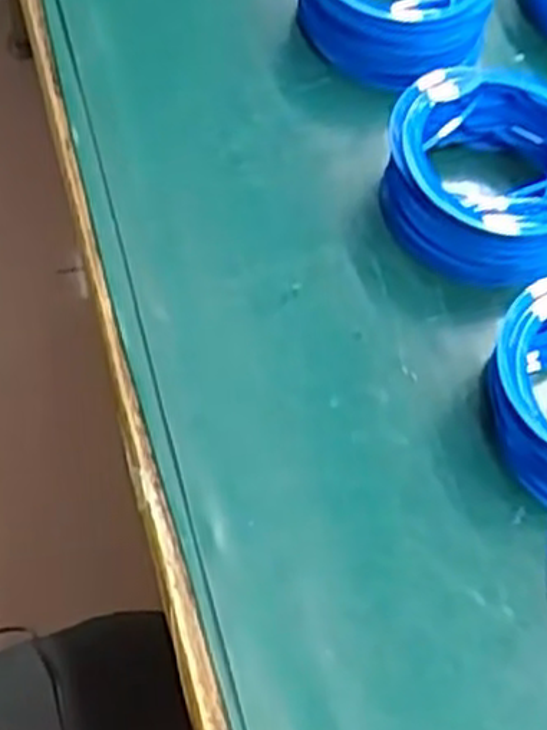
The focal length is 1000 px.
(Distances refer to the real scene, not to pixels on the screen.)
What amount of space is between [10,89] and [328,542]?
1.293 m

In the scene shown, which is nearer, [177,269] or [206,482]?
[206,482]

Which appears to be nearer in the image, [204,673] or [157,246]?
[204,673]

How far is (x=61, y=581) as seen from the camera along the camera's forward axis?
1.155 metres

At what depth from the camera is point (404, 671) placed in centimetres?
37.8

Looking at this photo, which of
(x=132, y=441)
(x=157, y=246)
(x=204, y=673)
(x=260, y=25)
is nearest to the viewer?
(x=204, y=673)

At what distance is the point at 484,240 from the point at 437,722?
0.215m

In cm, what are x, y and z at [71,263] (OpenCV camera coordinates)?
(-27.8, -13.5, 137.5)

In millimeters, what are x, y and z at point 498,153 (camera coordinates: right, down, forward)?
(114, -105, 521)

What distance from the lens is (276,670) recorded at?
373 mm

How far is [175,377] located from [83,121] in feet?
0.490

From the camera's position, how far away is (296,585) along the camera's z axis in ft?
1.283

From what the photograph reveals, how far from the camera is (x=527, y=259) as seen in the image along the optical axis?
1.534 feet

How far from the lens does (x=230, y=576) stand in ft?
1.279

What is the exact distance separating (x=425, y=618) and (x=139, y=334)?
17.1 cm

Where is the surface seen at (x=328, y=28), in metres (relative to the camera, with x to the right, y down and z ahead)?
(0.028, -0.171, 0.532)

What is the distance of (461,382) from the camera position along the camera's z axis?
0.451m

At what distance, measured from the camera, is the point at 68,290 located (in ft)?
4.507

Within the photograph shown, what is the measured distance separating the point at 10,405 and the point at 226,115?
87.9 centimetres

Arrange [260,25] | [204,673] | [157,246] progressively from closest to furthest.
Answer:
[204,673] → [157,246] → [260,25]

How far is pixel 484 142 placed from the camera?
0.515 metres

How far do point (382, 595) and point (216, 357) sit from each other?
0.126 m
